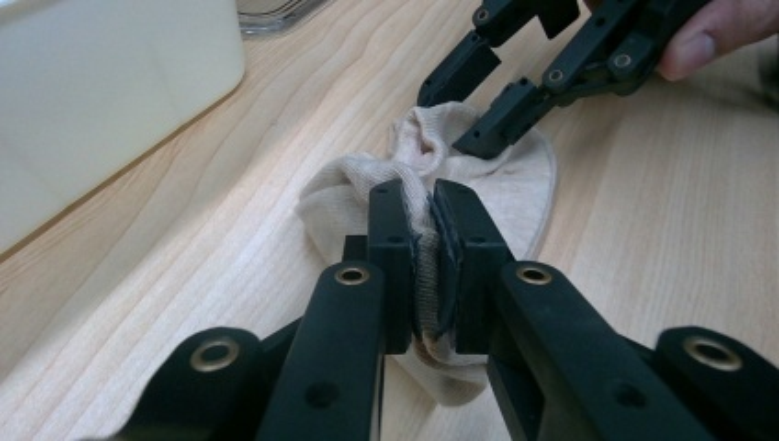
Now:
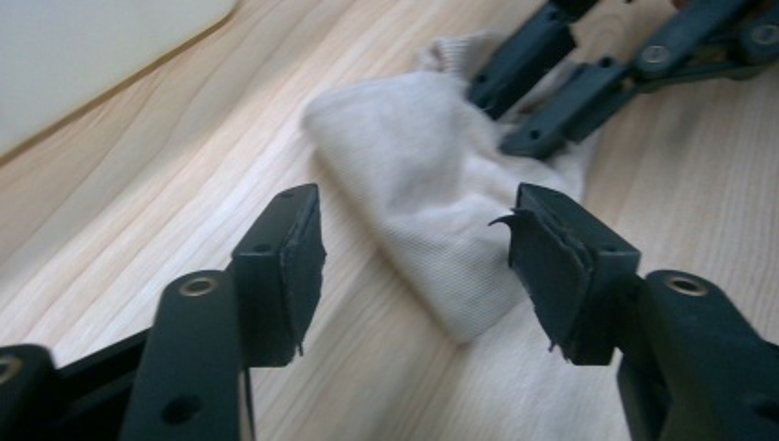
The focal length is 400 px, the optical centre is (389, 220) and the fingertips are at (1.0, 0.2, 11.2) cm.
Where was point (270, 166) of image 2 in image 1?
[280, 218]
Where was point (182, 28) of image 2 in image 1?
[199, 101]
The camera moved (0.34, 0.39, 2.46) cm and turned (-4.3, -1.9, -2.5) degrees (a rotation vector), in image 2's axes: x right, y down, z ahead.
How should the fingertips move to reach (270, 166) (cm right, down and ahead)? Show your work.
Same point in image 1: (280, 218)
Lens distortion: small
Without the rotation = (280, 218) rotated by (4.3, 1.9, 2.5) degrees = (295, 184)
Shift in x = 295 − 270 = 25 px
Pixels from centre = 295 − 389 = -94 px
Depth = (focal length × move right − pixels from centre × move ahead) / shift = (400 × 0.34 − (-94) × 2.46) / 25 = (136 − (-231.24)) / 25 = 367.24 / 25 = 14.7 cm
Right of the camera = (x − centre x) × depth / focal length = (270 − 389) × 14.7 / 400 = -4.4 cm
Down from the camera = (y − centre y) × depth / focal length = (166 − 220) × 14.7 / 400 = -2.0 cm
From the fingertips = (right, down, depth) − fingertips = (-4.4, -2.0, 14.7) − (1.0, 0.2, 11.2) = (-5.4, -2.2, 3.5) cm
Between the fingers? no
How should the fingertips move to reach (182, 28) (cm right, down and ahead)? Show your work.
Same point in image 1: (199, 101)
Lens distortion: small
Without the rotation = (199, 101) rotated by (4.3, 1.9, 2.5) degrees = (216, 62)
Shift in x = 216 − 182 = 34 px
Pixels from centre = 216 − 389 = -173 px
Depth = (focal length × move right − pixels from centre × move ahead) / shift = (400 × 0.34 − (-173) × 2.46) / 34 = (136 − (-425.58)) / 34 = 561.58 / 34 = 16.5 cm
Right of the camera = (x − centre x) × depth / focal length = (182 − 389) × 16.5 / 400 = -8.5 cm
Down from the camera = (y − centre y) × depth / focal length = (28 − 220) × 16.5 / 400 = -7.9 cm
From the fingertips = (right, down, depth) − fingertips = (-8.5, -7.9, 16.5) − (1.0, 0.2, 11.2) = (-9.5, -8.1, 5.3) cm
Between the fingers? no
